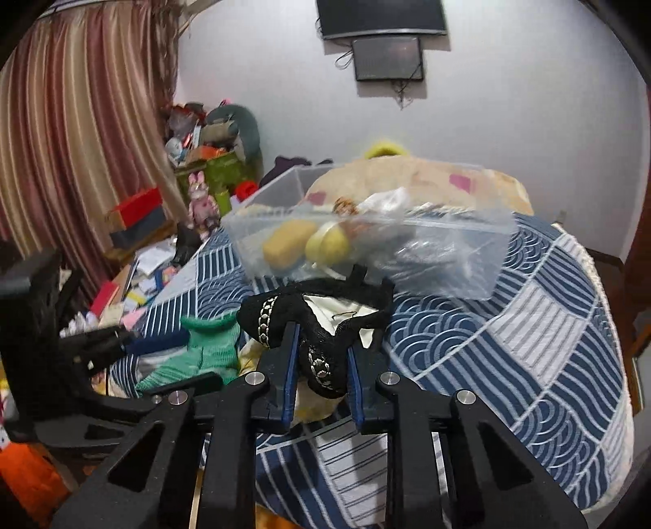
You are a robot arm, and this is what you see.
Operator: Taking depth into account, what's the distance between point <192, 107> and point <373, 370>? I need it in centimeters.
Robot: approx 215.7 cm
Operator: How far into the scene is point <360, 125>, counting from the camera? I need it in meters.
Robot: Somewhere near 1.373 m.
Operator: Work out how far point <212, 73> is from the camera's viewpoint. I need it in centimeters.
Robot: It's 139.8 cm away.
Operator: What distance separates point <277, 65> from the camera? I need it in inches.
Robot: About 49.7 in from the camera.
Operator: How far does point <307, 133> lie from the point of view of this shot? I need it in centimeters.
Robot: It's about 152.6 cm away.
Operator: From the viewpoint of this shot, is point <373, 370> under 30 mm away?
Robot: Nope
